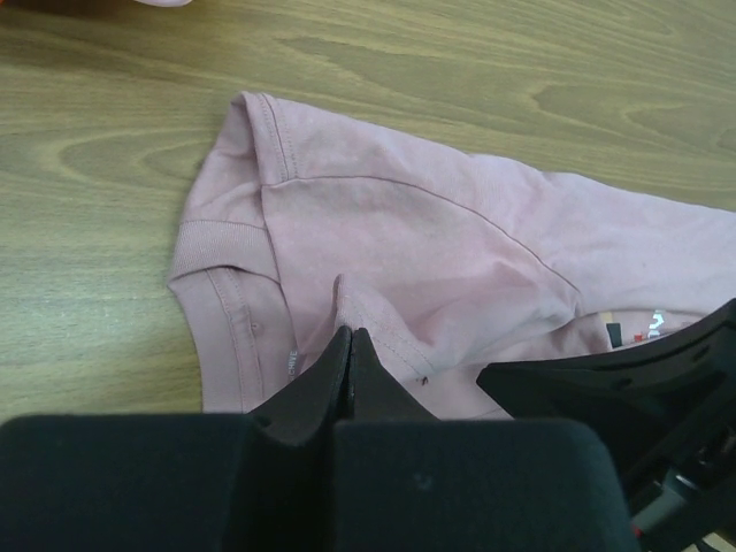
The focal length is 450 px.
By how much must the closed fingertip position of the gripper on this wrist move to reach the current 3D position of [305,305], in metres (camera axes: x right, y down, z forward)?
(-0.027, -0.007, 0.081)

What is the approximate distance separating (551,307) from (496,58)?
183 mm

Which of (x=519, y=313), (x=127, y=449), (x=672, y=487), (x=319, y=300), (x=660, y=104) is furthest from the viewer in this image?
(x=660, y=104)

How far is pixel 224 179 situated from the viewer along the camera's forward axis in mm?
223

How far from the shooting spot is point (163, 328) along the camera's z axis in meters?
0.207

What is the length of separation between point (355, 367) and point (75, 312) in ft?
0.498

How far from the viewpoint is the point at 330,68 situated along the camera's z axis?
0.261m

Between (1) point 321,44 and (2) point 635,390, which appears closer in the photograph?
(2) point 635,390

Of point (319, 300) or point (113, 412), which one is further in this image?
point (319, 300)

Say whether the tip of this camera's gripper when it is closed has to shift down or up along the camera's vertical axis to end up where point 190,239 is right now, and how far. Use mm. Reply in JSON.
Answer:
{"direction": "up", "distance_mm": 38}

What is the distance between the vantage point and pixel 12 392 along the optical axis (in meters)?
0.180

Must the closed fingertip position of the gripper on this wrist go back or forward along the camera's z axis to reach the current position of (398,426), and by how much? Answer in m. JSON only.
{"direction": "back", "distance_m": 0.116}

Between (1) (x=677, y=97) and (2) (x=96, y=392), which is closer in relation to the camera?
(2) (x=96, y=392)

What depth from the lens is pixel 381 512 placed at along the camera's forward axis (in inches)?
1.14

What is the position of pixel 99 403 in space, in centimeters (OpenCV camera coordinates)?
(-11.7, 5.3, 19.3)

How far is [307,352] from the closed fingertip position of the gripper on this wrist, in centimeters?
8.2

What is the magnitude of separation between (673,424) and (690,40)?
44.4 cm

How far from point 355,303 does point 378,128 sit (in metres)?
0.100

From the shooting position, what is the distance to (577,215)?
0.316m

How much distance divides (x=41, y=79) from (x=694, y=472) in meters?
0.310

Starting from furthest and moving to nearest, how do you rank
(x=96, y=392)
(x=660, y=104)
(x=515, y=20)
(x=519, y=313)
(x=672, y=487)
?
(x=660, y=104) → (x=515, y=20) → (x=519, y=313) → (x=96, y=392) → (x=672, y=487)

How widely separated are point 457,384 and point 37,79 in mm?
260

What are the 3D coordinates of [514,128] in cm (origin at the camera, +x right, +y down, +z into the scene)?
(10.2, -10.9, 31.9)

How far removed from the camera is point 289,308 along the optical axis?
0.228m

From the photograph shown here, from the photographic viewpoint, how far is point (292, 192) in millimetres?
229

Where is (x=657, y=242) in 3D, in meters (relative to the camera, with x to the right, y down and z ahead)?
(0.223, -0.031, 0.348)

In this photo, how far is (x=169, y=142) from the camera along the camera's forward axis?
21.8 centimetres
